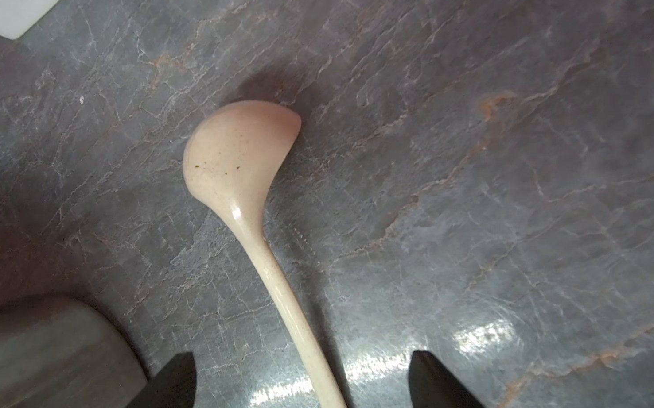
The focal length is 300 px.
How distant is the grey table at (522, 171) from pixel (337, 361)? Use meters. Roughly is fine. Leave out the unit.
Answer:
0.17
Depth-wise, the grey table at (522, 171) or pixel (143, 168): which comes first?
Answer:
grey table at (522, 171)
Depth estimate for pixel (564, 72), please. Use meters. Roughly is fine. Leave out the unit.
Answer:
0.19
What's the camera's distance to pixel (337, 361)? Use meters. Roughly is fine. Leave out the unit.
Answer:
0.22
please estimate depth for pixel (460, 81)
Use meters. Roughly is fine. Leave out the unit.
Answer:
0.20
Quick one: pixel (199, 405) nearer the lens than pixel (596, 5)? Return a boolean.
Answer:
False
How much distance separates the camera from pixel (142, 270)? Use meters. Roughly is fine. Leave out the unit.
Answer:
0.25
